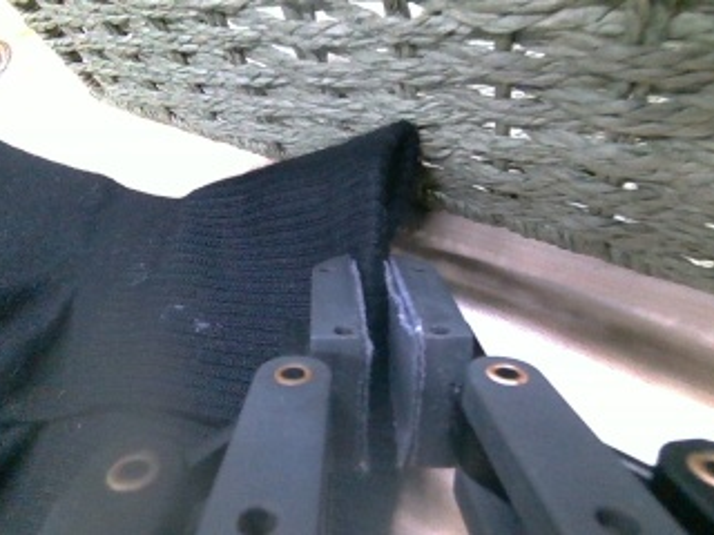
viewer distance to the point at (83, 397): 11.9 cm.
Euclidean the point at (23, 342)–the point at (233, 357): 7.5 cm.
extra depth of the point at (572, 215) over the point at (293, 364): 4.0 cm.
